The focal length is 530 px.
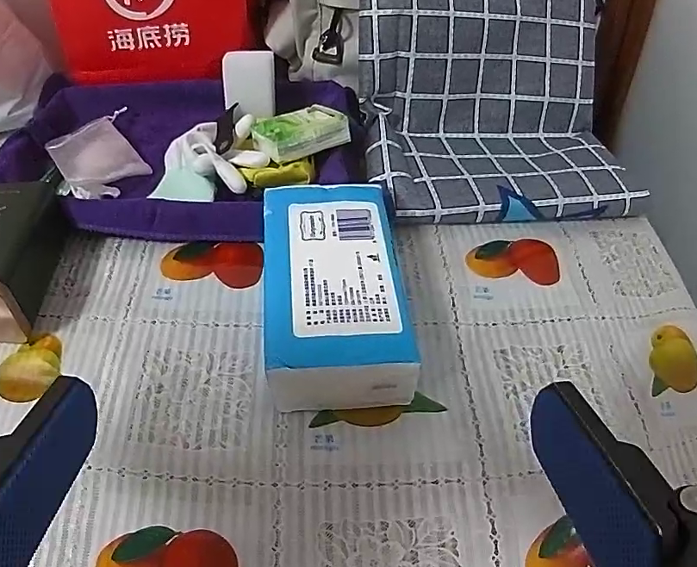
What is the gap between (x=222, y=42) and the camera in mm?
525

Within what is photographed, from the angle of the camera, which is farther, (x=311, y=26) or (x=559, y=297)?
(x=311, y=26)

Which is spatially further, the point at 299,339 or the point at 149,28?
the point at 149,28

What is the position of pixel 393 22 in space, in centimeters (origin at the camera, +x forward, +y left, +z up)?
(46.0, -4.5, 24.5)

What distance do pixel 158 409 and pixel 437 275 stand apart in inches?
9.13

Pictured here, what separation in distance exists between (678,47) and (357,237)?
1.693 feet

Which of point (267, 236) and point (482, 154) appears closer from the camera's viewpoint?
point (267, 236)

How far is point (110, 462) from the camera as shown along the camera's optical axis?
299 millimetres

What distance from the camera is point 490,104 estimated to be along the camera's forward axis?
525 mm

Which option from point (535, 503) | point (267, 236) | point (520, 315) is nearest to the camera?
point (535, 503)

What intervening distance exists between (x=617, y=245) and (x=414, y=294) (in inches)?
8.30

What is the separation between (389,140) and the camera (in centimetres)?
48.3

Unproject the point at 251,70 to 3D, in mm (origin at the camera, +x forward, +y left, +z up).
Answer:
(489, 95, 209)

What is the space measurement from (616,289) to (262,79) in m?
0.387

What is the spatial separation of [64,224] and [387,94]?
329mm

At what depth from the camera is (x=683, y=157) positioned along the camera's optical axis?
1.835 feet

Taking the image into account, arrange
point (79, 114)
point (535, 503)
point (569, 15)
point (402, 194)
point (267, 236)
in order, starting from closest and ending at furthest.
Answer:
1. point (535, 503)
2. point (267, 236)
3. point (402, 194)
4. point (569, 15)
5. point (79, 114)

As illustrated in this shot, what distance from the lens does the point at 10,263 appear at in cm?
32.6

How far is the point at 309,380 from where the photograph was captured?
1.000 ft

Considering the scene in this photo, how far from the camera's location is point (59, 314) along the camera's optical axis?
0.373 metres

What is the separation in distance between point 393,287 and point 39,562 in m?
0.283

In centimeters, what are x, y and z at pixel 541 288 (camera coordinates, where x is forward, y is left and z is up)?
(41.5, -15.7, -0.6)

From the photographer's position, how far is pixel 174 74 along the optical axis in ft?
1.790
